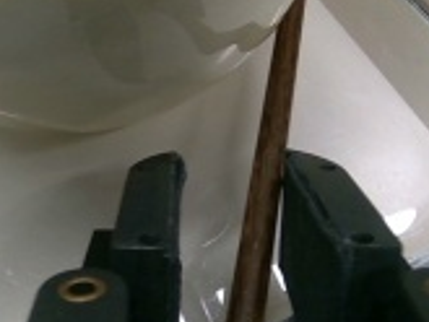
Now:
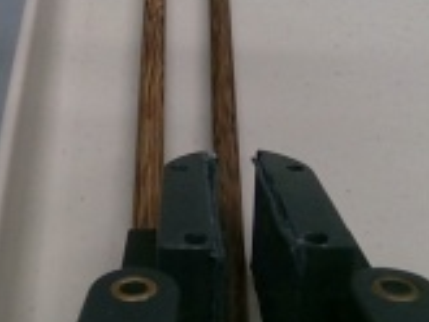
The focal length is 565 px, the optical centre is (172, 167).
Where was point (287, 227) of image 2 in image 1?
on the gripper
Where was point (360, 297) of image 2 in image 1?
on the gripper
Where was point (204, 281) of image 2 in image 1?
on the gripper
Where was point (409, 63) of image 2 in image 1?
out of view
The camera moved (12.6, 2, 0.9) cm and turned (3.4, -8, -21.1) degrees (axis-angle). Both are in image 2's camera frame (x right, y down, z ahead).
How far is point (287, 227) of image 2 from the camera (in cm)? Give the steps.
Match in image 1: it moves with the camera, so can't triangulate
Depth: about 7.9 cm
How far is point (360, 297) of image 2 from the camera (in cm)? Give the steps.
Match in image 1: it moves with the camera, so can't triangulate
Depth: about 6.6 cm
